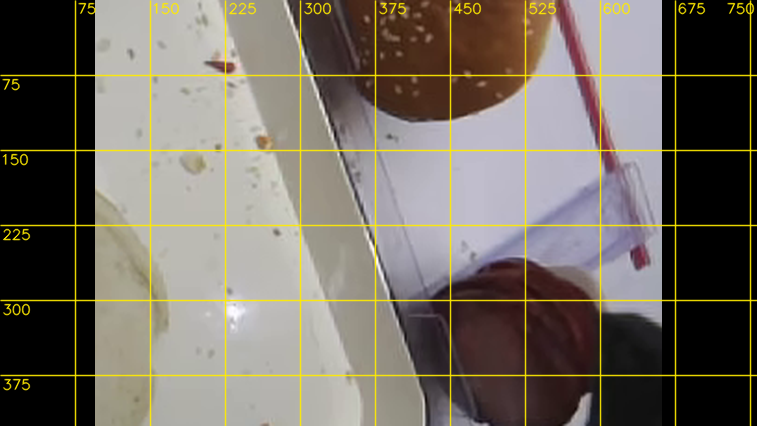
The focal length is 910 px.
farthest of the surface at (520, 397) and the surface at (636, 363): The surface at (520, 397)
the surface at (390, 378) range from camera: 33 cm
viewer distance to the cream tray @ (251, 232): 31 cm
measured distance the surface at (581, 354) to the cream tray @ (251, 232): 12 cm
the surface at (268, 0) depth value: 30 cm
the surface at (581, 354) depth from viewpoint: 31 cm
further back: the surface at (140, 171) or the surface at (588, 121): The surface at (588, 121)
